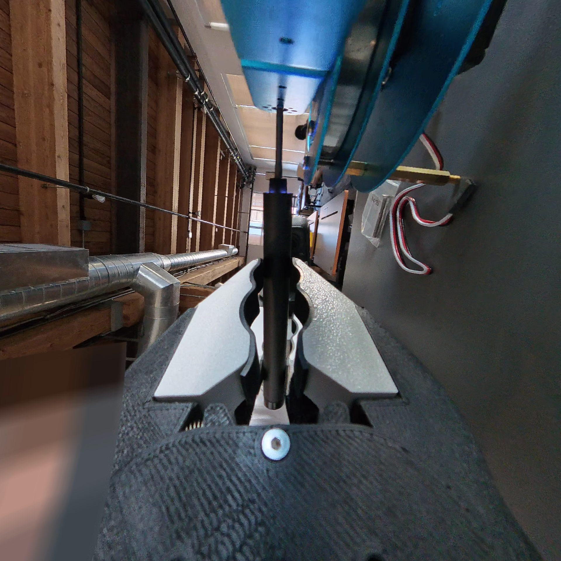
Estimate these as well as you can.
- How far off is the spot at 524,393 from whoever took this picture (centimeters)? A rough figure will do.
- 8 cm
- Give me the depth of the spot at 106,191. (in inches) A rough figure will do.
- 115 in
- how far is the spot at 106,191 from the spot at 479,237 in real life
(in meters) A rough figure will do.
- 3.75 m
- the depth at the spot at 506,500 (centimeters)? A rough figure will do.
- 8 cm
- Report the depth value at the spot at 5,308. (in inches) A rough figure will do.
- 52 in
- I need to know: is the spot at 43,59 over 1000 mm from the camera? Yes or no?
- Yes
